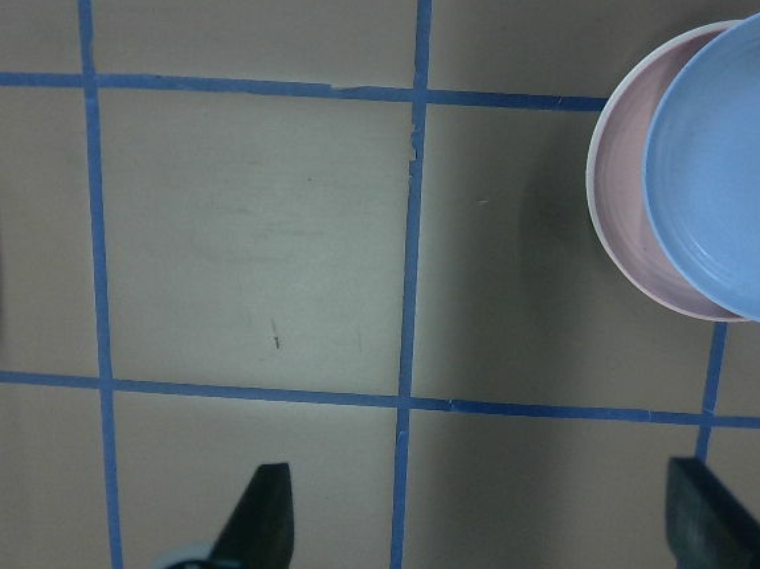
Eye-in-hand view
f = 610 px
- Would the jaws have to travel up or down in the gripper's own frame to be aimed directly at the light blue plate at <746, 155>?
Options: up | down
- up
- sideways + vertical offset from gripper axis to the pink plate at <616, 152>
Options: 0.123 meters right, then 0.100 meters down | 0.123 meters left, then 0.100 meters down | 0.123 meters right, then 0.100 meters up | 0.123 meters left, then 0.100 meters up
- 0.123 meters right, then 0.100 meters up
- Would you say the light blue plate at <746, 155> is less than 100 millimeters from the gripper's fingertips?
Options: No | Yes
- No
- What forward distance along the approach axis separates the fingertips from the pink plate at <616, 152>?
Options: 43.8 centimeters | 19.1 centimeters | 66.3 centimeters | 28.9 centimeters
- 28.9 centimeters
